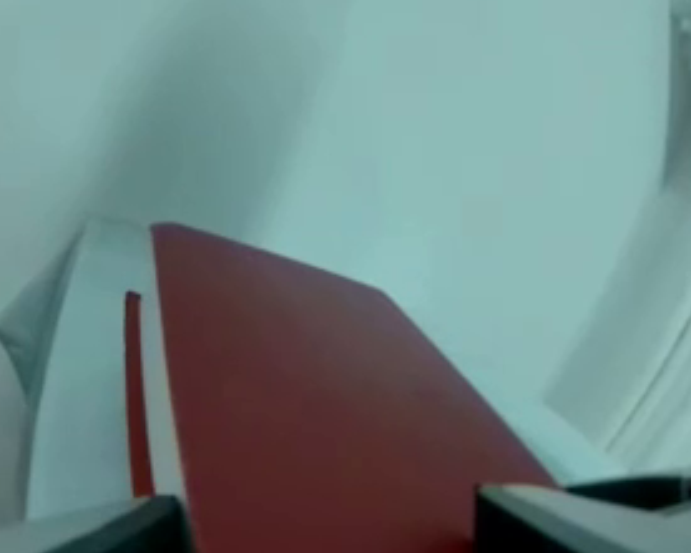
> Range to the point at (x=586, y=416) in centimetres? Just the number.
130.4
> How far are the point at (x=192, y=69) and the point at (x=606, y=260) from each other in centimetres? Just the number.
134.8
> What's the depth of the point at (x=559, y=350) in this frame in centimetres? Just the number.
124.8
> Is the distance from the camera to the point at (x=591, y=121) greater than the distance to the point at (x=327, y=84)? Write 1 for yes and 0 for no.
1
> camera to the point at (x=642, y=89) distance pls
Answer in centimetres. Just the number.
94.4
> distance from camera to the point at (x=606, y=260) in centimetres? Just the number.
119.0
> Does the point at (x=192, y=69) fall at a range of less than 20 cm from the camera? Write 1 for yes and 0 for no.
0
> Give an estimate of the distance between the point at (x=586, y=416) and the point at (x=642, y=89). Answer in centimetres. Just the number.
116.0
